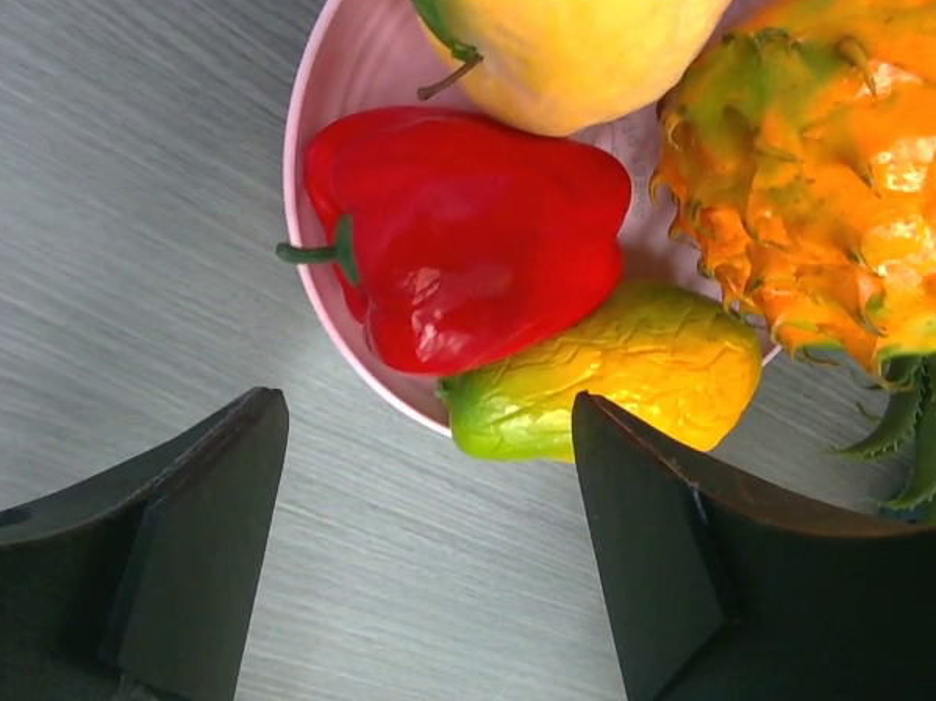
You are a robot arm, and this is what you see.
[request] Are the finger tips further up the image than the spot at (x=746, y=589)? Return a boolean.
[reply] True
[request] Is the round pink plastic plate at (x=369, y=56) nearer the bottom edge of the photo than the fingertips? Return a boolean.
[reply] False
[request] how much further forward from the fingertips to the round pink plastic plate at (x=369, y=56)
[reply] 3.9 inches
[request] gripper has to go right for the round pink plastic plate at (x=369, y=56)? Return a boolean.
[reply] False
